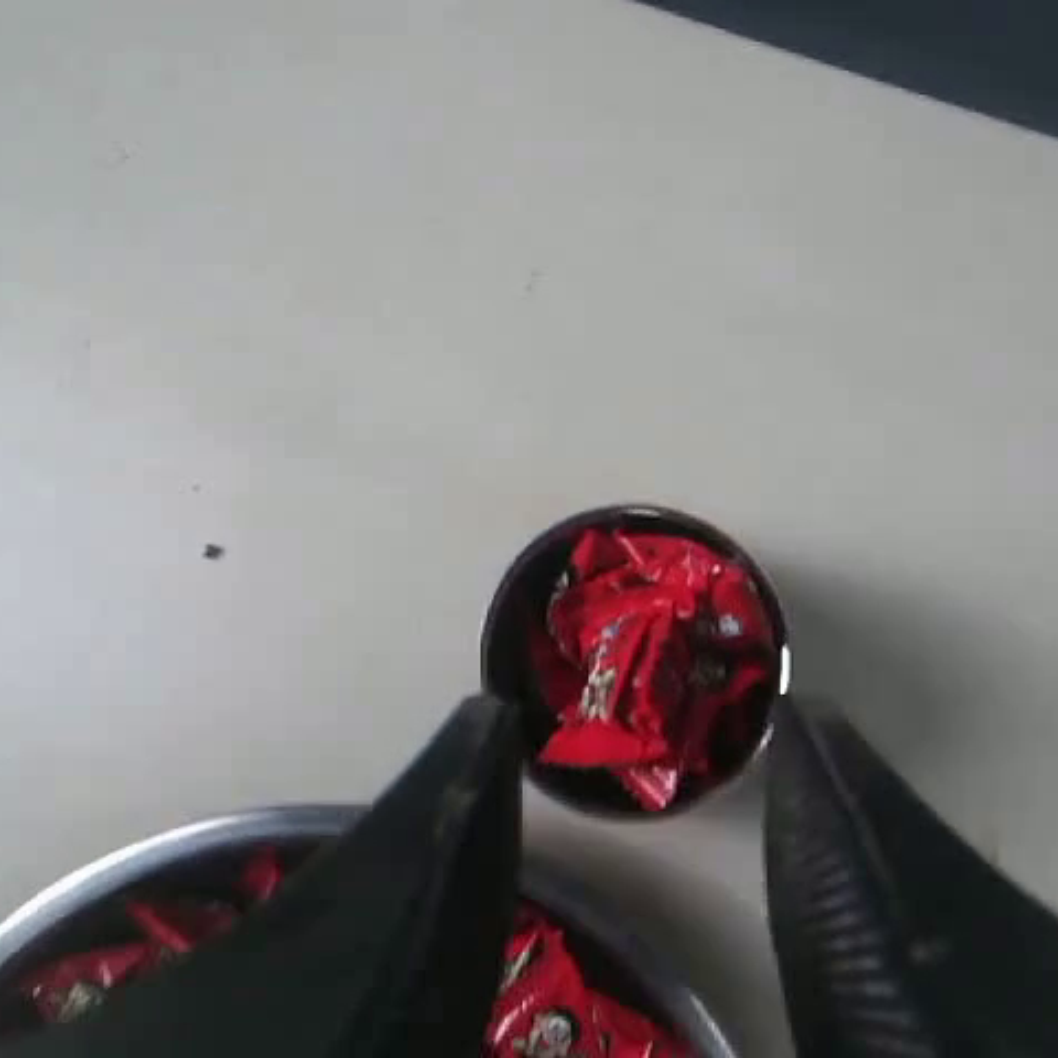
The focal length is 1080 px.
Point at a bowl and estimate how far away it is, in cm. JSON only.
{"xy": [530, 583], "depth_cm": 23.7}
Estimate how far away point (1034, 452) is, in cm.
31.2
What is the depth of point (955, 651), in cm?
30.1
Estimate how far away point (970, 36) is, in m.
0.337
